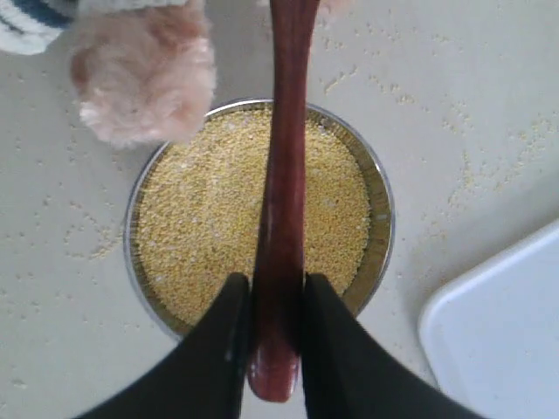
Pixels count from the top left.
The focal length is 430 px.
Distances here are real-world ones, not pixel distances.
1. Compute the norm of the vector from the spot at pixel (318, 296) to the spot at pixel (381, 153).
202 millimetres
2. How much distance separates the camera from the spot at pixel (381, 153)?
288 millimetres
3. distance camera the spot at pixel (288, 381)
106 millimetres
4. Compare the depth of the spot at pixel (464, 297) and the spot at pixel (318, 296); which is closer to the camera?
the spot at pixel (318, 296)
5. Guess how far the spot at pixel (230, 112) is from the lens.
218 millimetres
